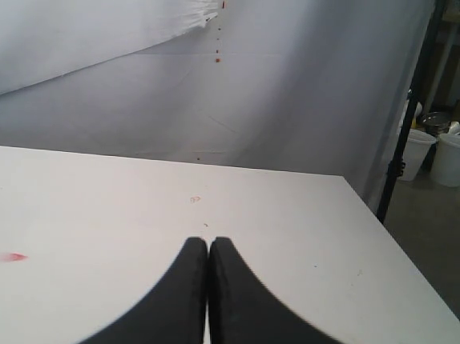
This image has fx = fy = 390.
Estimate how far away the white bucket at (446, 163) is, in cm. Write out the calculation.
Real span ~ 33.5 cm
Edge pixels: (445, 133), (445, 185)
Apparent span = 185 - 133 = 52 px
Depth = focal length * real span / apparent span = 390 * 33.5 / 52 = 251.2 cm
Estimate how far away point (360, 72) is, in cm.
94.2
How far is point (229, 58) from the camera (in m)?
0.913
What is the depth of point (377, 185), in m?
1.072
